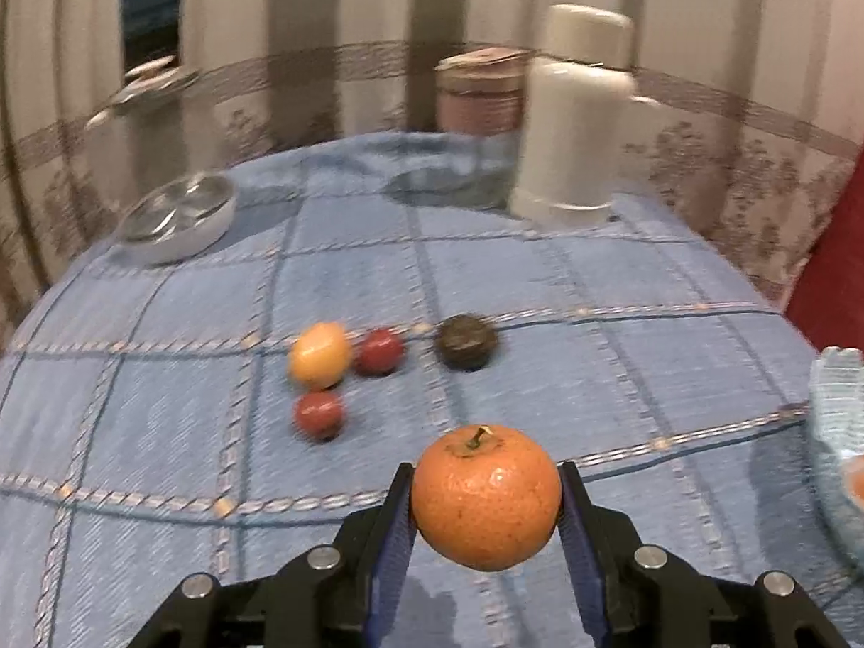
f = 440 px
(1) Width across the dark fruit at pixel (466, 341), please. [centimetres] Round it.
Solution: 4 centimetres
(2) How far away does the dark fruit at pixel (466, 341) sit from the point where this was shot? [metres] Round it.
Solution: 0.28 metres
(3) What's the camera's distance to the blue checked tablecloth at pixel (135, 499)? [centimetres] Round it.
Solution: 18 centimetres
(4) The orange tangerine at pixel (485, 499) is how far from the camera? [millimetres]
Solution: 94 millimetres
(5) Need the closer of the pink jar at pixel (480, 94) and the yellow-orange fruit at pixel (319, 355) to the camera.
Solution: the yellow-orange fruit
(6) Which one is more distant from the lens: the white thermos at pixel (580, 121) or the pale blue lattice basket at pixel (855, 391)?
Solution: the white thermos
